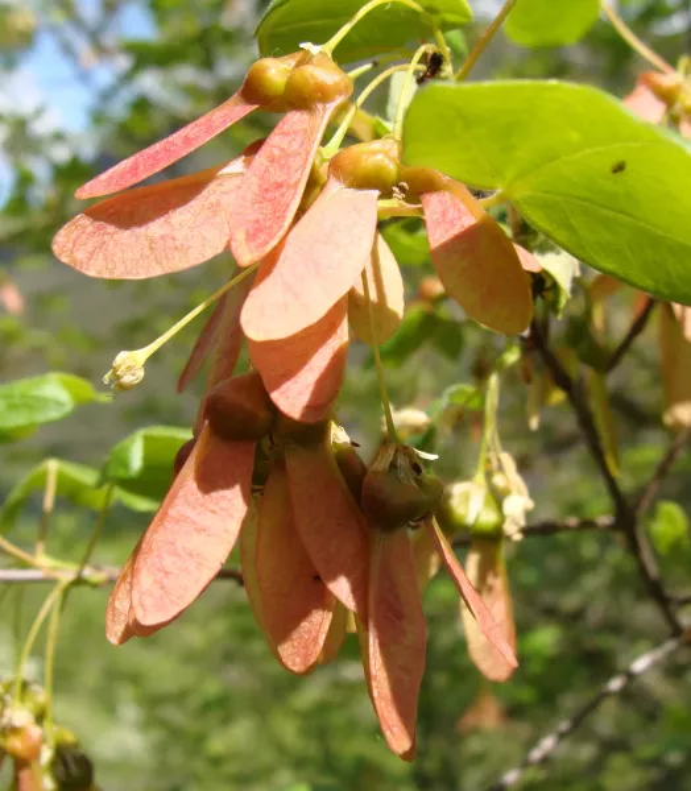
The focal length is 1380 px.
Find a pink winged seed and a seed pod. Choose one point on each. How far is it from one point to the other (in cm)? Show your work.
Pink winged seed: at (396, 641), depth ≈ 11.9 cm
Seed pod: at (239, 409), depth ≈ 12.2 cm
Offset across the image ≈ 2.4 cm
Depth offset = 12.2 − 11.9 = 0.3 cm
Straight-line distance = √(offset across the image² + depth offset²) = √(2.4² + 0.3²) = 2.4 cm
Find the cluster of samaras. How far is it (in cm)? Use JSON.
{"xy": [297, 379], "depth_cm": 12.0}
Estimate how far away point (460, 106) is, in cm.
11.5
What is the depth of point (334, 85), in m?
0.13
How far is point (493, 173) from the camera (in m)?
0.12
